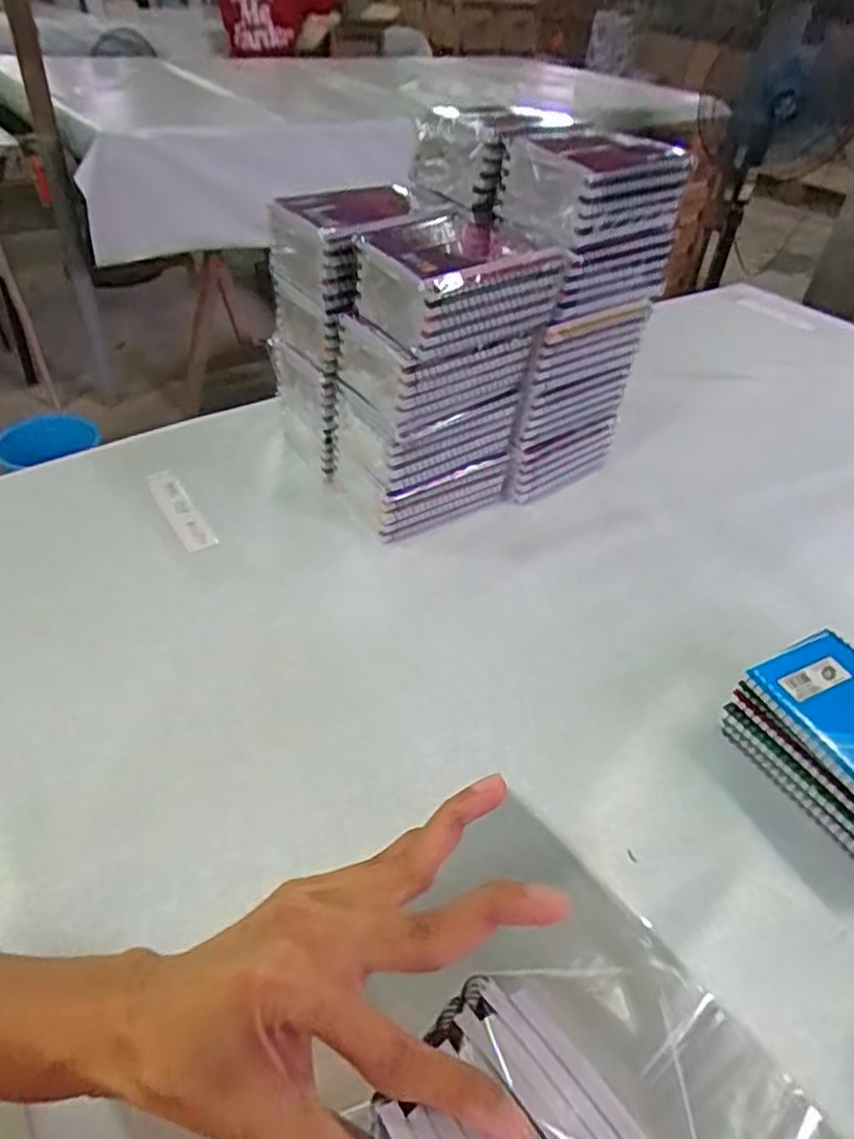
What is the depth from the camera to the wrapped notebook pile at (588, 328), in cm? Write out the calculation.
Opposite edges: (525, 109), (525, 502)
Actual size across the line of sight ~ 36.8 cm
Size in the image = 502 - 109 = 393 px
Focal length ~ 710 px
Distance from the camera = focal length * actual size / size in the image = 710 * 36.8 / 393 = 66.5 cm
